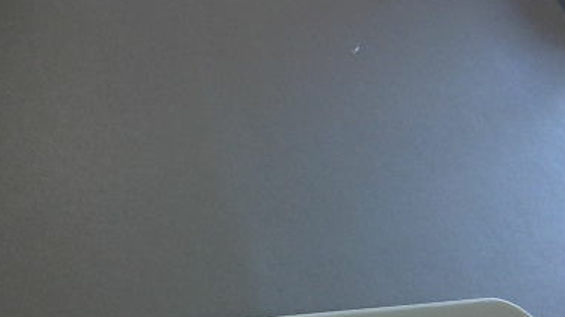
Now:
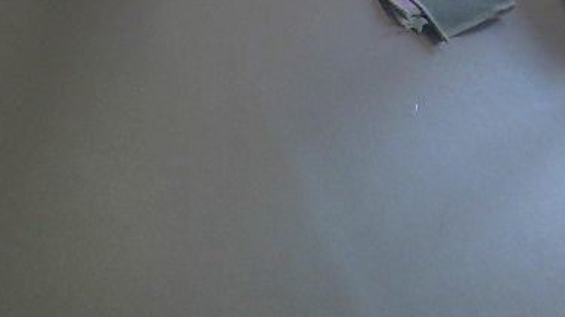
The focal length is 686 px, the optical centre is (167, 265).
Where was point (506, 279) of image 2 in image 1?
[441, 243]
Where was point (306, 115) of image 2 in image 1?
[218, 34]
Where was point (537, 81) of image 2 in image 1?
[507, 46]
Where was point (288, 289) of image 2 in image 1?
[158, 214]
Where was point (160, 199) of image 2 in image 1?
[9, 92]
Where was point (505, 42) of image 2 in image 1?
[473, 1]
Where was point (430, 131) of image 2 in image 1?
[369, 75]
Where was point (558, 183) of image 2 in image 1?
[518, 151]
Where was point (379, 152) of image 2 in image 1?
[304, 86]
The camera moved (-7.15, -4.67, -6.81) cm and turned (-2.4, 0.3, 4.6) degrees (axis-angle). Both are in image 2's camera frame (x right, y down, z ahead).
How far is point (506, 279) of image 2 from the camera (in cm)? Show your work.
Match in image 1: (441, 243)
Lens distortion: small
Without the rotation = (441, 243) rotated by (2.4, -0.3, -4.6) degrees = (434, 192)
Disparity in y = 192 - 279 = -87 px
Pixels from centre = 192 - 265 = -73 px
Depth = (focal length * move down - pixels from centre * move ahead) / disparity = (686 * (-4.67) - (-73) * (-6.81)) / (-87) = (-3203.62 - 497.13) / (-87) = -3700.75 / (-87) = 42.5 cm
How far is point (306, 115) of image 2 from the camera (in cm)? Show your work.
Match in image 1: (218, 34)
Lens distortion: small
Without the rotation = (218, 34) rotated by (2.4, -0.3, -4.6) degrees = (195, -2)
Disparity in y = -2 - 115 = -117 px
Pixels from centre = -2 - 265 = -267 px
Depth = (focal length * move down - pixels from centre * move ahead) / disparity = (686 * (-4.67) - (-267) * (-6.81)) / (-117) = (-3203.62 - 1818.27) / (-117) = -5021.89 / (-117) = 42.9 cm
